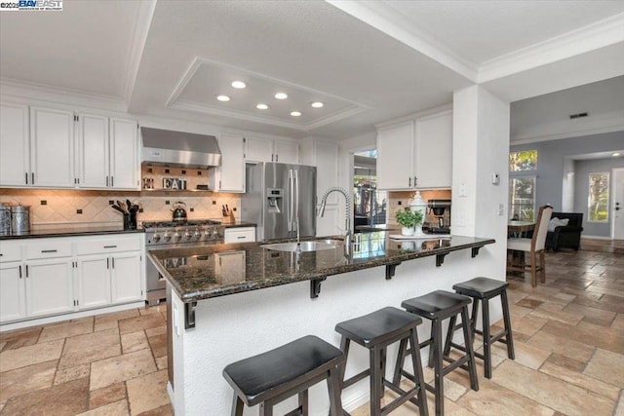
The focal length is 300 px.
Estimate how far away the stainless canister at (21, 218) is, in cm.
319.9
